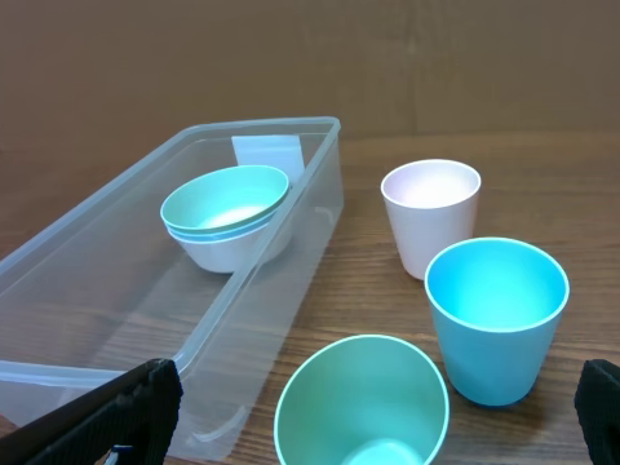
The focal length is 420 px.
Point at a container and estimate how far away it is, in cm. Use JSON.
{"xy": [98, 301], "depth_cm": 34.9}
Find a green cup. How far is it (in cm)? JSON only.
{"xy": [363, 412], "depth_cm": 23.1}
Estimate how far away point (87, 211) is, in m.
0.340
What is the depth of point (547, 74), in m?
0.536
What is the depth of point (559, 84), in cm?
53.9
